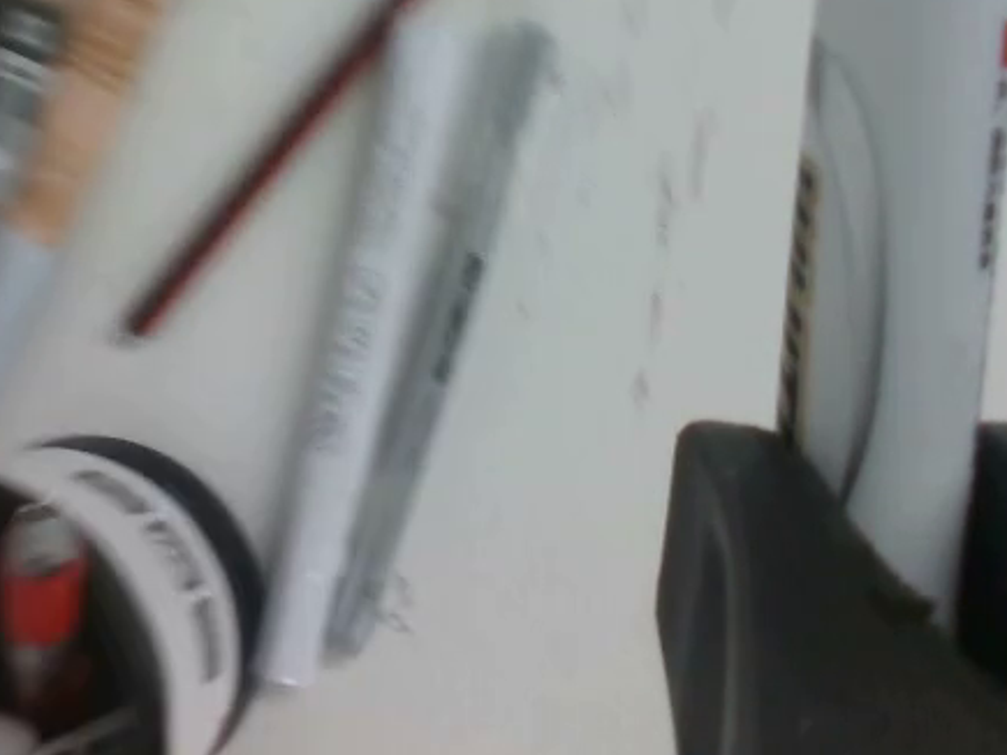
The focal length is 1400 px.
Question: Actual length of the white tube at <392, 223>, please. Round it.
Answer: 15 cm

Question: depth of the grey pen
Round it.
Answer: 31 cm

